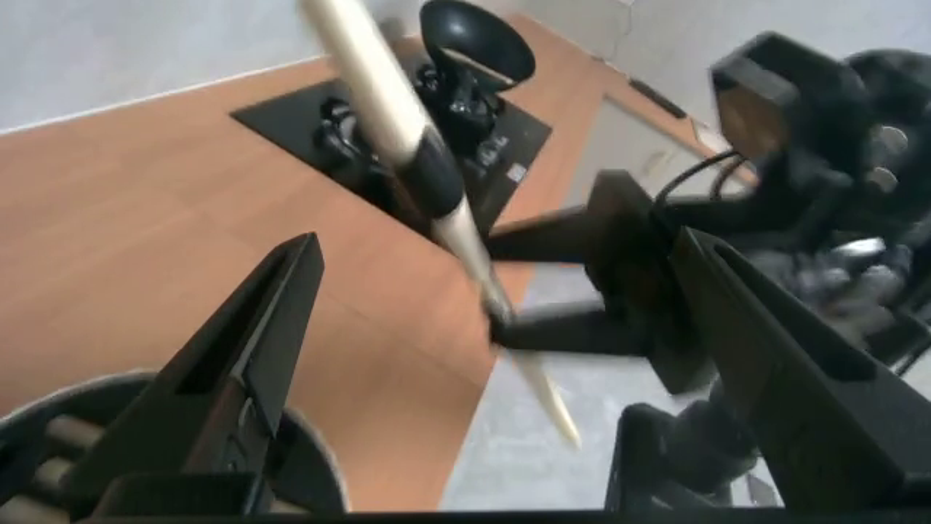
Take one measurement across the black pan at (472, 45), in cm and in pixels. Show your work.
True span ~ 24.9 cm
Endpoints: (421, 23), (533, 71)
Span in the image = sqrt((533 - 421)**2 + (71 - 23)**2) = 122 px
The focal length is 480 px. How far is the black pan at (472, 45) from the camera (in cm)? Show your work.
Depth = focal length * true span / span in the image = 480 * 24.9 / 122 = 98.0 cm
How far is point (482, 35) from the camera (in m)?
0.992
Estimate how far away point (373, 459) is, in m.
0.397
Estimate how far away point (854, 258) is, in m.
0.203
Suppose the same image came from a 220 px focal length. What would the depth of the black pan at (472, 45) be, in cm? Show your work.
Depth = focal length * true span / span in the image = 220 * 24.9 / 122 = 44.9 cm
